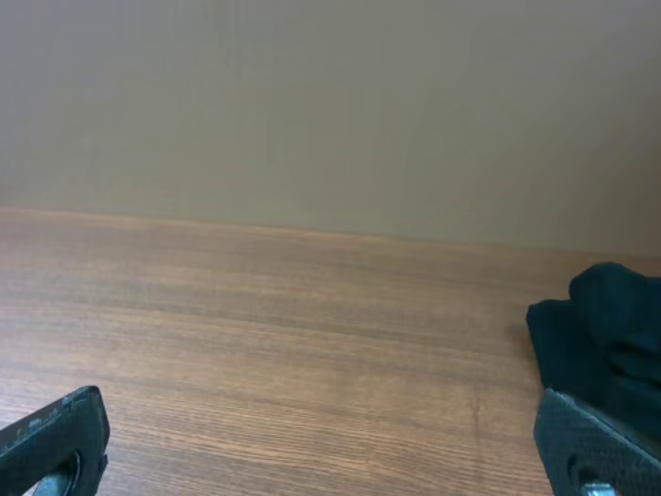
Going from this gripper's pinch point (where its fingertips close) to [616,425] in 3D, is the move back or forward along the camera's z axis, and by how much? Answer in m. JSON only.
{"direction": "back", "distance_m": 0.020}

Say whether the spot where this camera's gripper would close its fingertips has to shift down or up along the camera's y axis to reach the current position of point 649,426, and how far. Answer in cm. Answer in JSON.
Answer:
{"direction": "down", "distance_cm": 6.9}

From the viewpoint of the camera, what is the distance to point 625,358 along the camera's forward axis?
32.0 cm

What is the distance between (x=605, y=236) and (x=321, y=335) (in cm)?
42.0

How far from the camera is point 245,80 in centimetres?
56.0

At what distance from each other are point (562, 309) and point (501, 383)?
8.9 cm

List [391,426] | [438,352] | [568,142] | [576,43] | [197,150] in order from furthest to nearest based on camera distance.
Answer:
[197,150] > [568,142] > [576,43] > [438,352] > [391,426]

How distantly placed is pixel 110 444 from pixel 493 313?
14.34 inches

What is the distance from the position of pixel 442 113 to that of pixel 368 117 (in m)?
0.091

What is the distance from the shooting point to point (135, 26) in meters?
0.549

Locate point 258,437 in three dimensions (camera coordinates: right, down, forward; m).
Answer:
(-0.051, 0.134, 0.316)

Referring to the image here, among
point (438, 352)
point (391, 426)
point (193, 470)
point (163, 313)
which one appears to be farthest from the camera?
point (163, 313)

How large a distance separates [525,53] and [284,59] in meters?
0.281

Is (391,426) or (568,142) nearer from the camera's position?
(391,426)

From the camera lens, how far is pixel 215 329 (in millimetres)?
426

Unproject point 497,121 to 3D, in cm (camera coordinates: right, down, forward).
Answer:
(20.4, -15.4, 54.2)

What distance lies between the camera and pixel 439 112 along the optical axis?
546 mm

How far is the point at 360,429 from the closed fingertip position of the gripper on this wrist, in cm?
25.0

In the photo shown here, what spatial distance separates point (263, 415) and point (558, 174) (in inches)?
18.17

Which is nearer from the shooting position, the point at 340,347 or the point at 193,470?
the point at 193,470

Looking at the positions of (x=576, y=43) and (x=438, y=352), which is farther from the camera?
(x=576, y=43)

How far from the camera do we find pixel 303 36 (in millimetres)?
527

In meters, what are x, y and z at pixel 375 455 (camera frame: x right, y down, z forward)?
(0.030, 0.141, 0.304)

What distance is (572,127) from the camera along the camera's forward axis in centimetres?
53.2

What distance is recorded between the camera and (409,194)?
600 millimetres

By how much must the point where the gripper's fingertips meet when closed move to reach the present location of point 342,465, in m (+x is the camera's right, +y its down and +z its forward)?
(0.008, 0.110, 0.202)

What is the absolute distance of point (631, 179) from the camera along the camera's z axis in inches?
21.66
